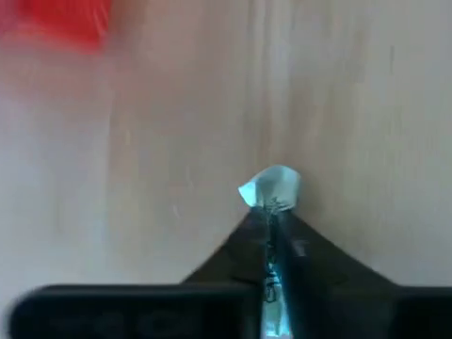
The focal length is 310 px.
Question: Give the end-effector-frame move to the red basket @ <56, 22>, all three parts.
(a) right by 0.076 m, down by 0.069 m and forward by 0.020 m
(b) left by 0.076 m, down by 0.069 m and forward by 0.020 m
(c) left by 0.076 m, up by 0.069 m and forward by 0.020 m
(d) right by 0.076 m, up by 0.069 m and forward by 0.020 m
Answer: c

